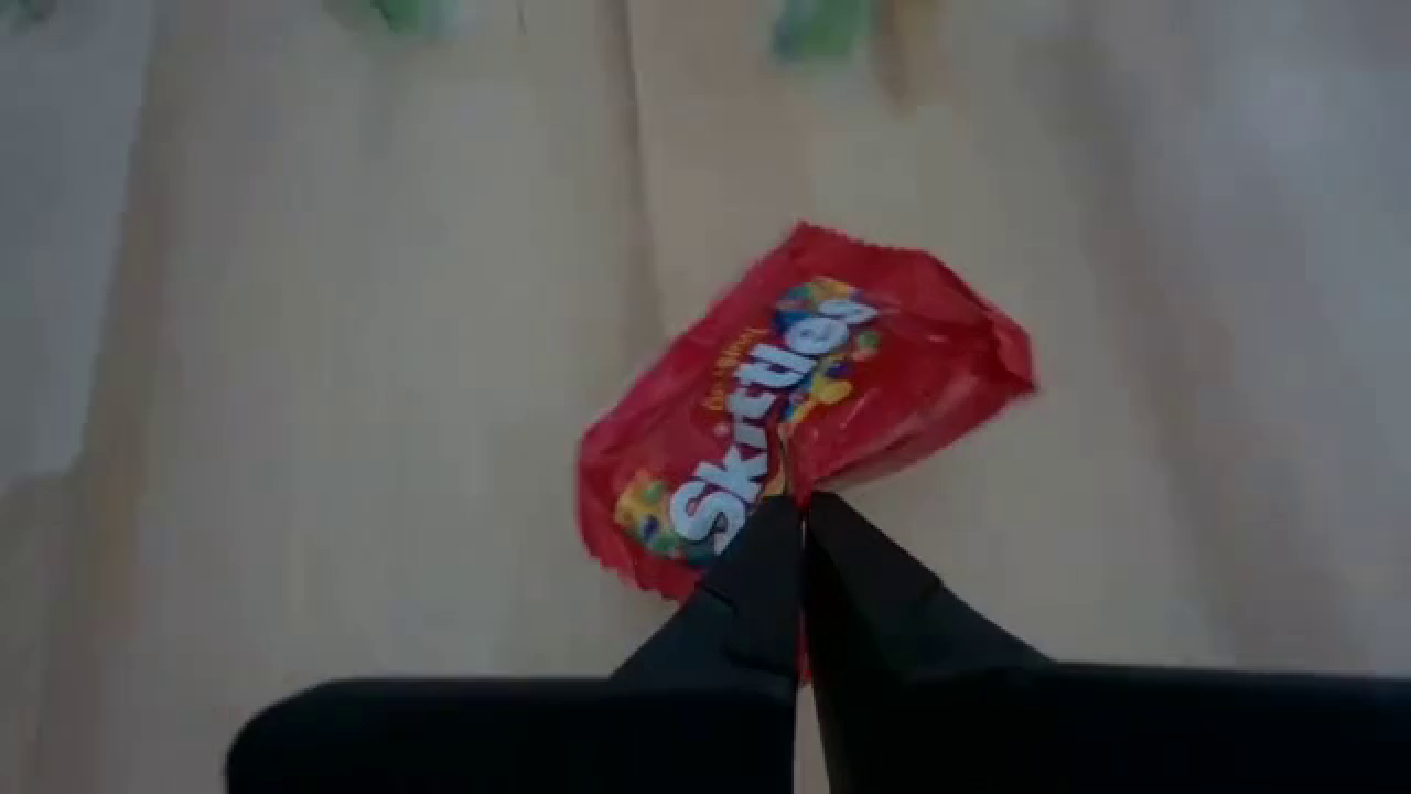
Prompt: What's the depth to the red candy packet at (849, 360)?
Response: about 11.9 centimeters

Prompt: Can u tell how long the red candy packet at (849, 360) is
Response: about 7.8 centimeters

